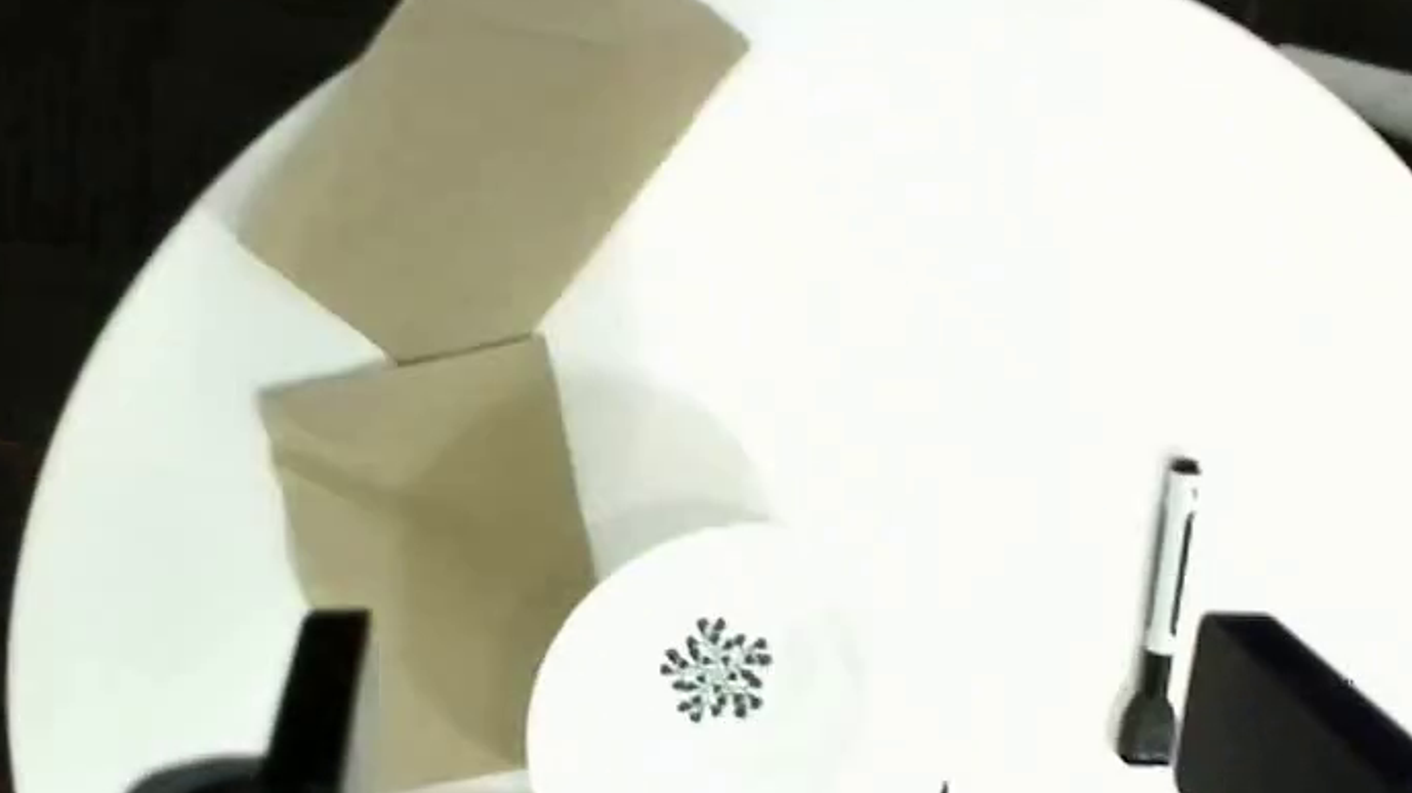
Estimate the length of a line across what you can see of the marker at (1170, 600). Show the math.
Actual size: about 11.7 cm
Edges: (1141, 763), (1196, 463)
Size in pixels = sqrt((1196 - 1141)^2 + (763 - 463)^2) = 305 px
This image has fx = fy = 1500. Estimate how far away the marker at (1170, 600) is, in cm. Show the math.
Depth = focal length * actual size / size in pixels = 1500 * 11.7 / 305 = 57.5 cm
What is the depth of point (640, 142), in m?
0.525
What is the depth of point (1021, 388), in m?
0.550
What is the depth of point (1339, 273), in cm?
54.2
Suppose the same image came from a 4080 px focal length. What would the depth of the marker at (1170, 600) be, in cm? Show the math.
Depth = focal length * actual size / size in pixels = 4080 * 11.7 / 305 = 156.5 cm
